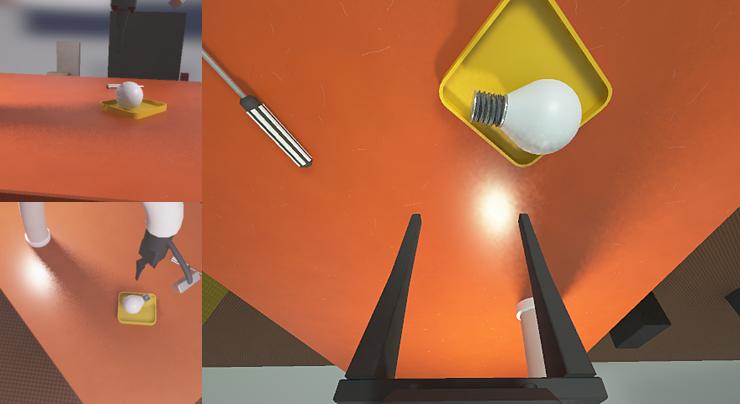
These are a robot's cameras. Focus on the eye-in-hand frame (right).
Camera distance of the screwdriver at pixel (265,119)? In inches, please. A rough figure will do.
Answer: approx. 9 inches
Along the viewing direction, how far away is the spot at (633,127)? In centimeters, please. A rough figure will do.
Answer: approx. 24 centimeters
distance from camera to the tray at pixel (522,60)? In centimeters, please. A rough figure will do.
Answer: approx. 20 centimeters
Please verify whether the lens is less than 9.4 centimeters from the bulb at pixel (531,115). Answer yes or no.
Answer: no
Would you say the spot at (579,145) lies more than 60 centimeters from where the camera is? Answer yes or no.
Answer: no
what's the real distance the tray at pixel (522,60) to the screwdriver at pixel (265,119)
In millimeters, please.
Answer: approx. 233 millimeters
